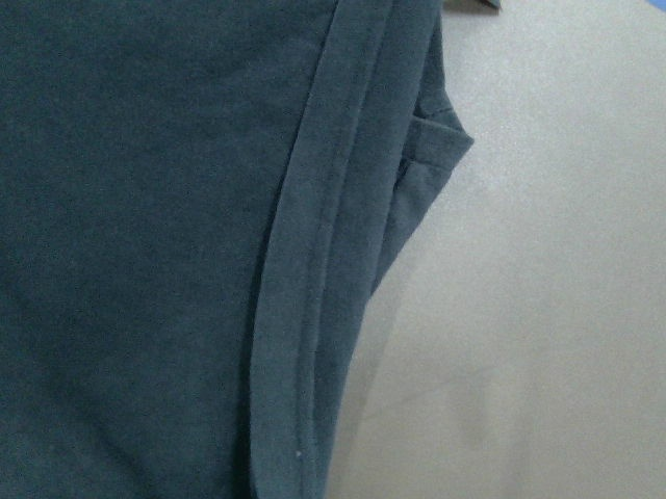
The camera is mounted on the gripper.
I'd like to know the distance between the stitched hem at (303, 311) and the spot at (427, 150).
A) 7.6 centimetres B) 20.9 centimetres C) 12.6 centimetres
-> A)
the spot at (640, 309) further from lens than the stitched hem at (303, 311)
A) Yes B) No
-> A)
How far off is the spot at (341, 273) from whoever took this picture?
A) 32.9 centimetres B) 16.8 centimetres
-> B)
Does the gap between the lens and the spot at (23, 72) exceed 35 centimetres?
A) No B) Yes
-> A)
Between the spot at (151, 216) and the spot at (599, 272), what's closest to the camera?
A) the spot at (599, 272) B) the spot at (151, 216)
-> B)
